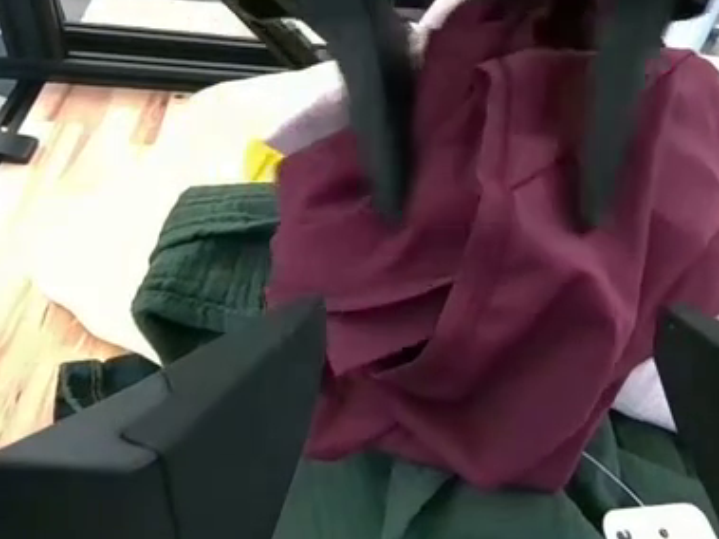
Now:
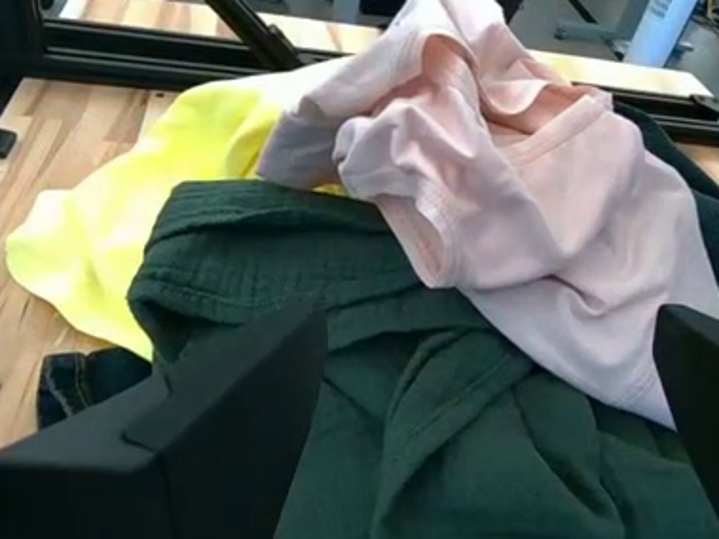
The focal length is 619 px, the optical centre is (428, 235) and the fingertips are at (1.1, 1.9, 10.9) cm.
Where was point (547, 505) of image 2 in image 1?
[563, 536]
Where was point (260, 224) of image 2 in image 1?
[270, 233]
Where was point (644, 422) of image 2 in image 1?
[670, 436]
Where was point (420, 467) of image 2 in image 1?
[429, 495]
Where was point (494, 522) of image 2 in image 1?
out of view
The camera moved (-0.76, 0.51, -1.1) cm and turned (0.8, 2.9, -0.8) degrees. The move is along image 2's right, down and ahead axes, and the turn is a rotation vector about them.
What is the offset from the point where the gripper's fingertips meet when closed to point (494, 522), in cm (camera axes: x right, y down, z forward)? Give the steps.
In image 1: out of view, so can't triangulate
Depth by eye ≈ 17.3 cm
Right of the camera = (x - centre x) * depth / focal length = (494 - 428) * 17.3 / 619 = 1.8 cm
Down from the camera = (y - centre y) * depth / focal length = (522 - 235) * 17.3 / 619 = 8.0 cm
Offset = (right, down, depth) - fingertips = (1.8, 8.0, 17.3) - (1.1, 1.9, 10.9) = (0.7, 6.1, 6.4) cm
Between the fingers? no
